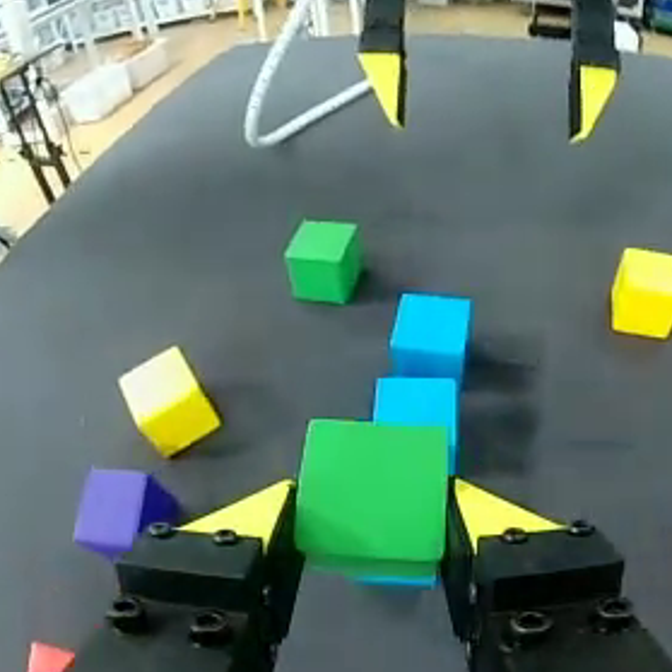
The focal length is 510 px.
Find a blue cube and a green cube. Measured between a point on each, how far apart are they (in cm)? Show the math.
Blue cube: pixel (429, 338), depth ≈ 20.6 cm
Green cube: pixel (321, 254), depth ≈ 24.8 cm
Offset in the image plane ≈ 6.2 cm
Depth offset = 24.8 - 20.6 = 4.2 cm
Distance = √(offset in the image plane² + depth offset²) = √(6.2² + 4.2²) = 7.5 cm
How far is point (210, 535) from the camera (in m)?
0.073
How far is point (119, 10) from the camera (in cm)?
374.6
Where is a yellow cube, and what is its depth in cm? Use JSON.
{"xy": [172, 410], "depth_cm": 19.2}
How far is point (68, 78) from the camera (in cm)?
309.1
